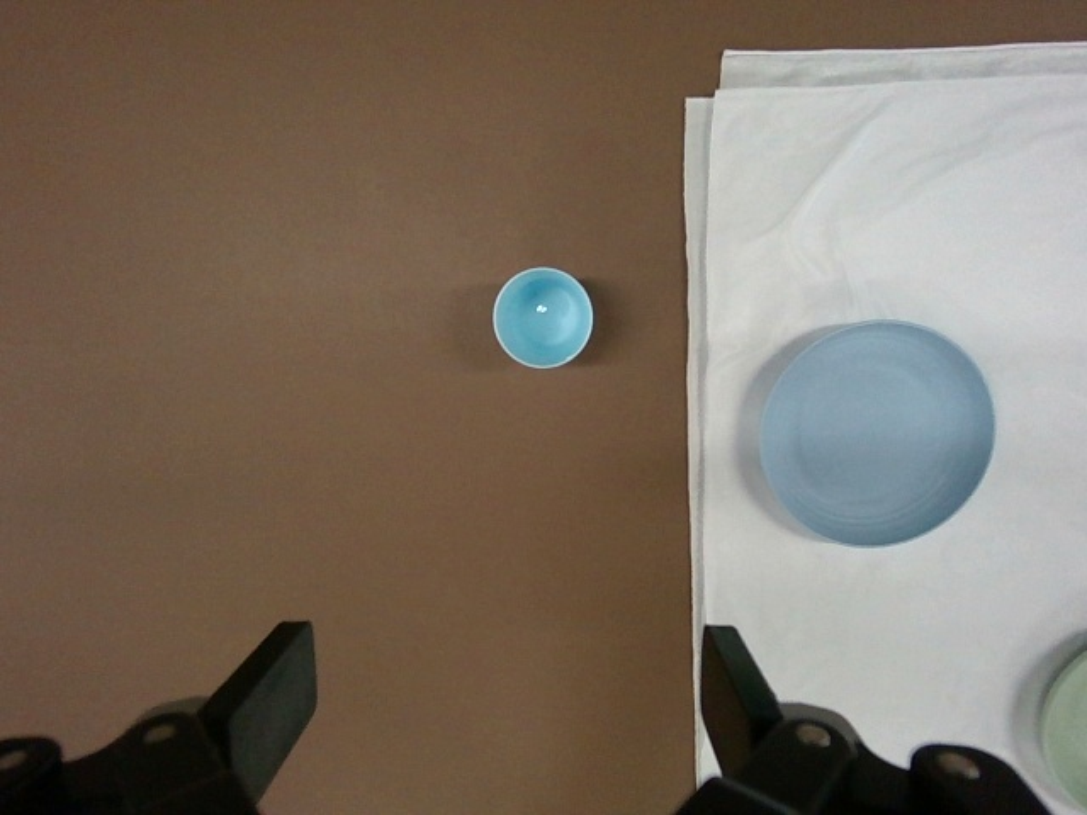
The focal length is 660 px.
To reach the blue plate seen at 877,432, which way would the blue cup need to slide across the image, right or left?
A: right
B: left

A

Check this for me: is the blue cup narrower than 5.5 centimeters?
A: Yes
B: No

B

